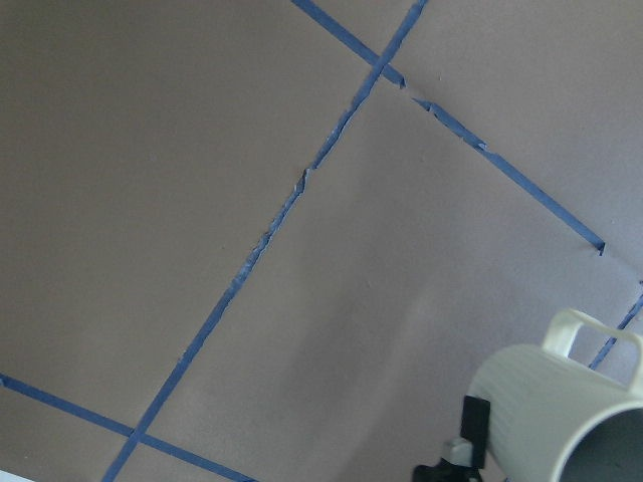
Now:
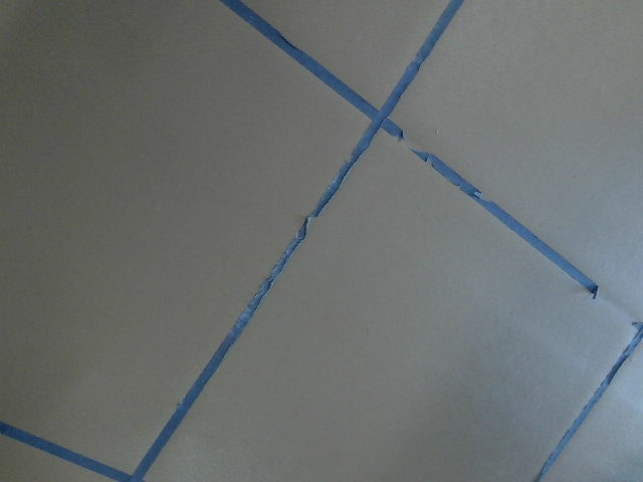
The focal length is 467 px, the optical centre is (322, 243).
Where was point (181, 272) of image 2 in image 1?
[178, 225]
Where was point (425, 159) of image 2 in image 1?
[427, 108]
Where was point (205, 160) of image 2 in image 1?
[200, 108]
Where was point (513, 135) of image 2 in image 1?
[520, 83]
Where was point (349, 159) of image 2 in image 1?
[348, 108]
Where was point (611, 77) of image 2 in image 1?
[623, 23]
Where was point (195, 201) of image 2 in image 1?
[190, 151]
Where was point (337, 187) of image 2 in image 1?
[336, 137]
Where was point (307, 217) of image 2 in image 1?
[306, 169]
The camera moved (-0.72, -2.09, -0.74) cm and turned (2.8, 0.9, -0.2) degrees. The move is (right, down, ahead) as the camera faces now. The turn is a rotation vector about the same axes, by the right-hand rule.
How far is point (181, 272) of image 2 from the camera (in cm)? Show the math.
Same point in image 1: (178, 225)
Lens distortion: small
Without the rotation = (178, 225) rotated by (-2.8, -0.9, 0.2) degrees = (170, 247)
Shift in y = 247 − 272 = -25 px
Pixels from centre = 247 − 243 = 4 px
Depth = (focal length × move down − pixels from centre × move ahead) ÷ shift = (467 × (-2.09) − 4 × (-0.74)) ÷ (-25) = (-976.03 − (-2.96)) ÷ (-25) = -973.07 ÷ (-25) = 38.9 cm
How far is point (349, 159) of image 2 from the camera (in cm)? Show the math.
Same point in image 1: (348, 108)
Lens distortion: small
Without the rotation = (348, 108) rotated by (-2.8, -0.9, 0.2) degrees = (341, 133)
Shift in y = 133 − 159 = -26 px
Pixels from centre = 133 − 243 = -110 px
Depth = (focal length × move down − pixels from centre × move ahead) ÷ shift = (467 × (-2.09) − (-110) × (-0.74)) ÷ (-26) = (-976.03 − 81.4) ÷ (-26) = -1057.43 ÷ (-26) = 40.7 cm
